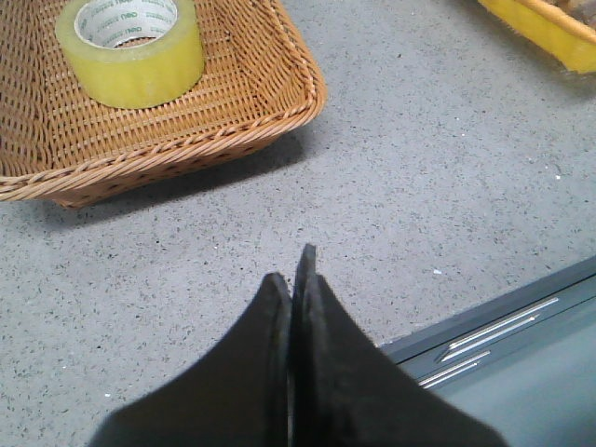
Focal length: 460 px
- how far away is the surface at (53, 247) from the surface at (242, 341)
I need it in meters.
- ~0.30 m
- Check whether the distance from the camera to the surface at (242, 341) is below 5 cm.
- no
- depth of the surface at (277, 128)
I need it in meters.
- ~0.31 m
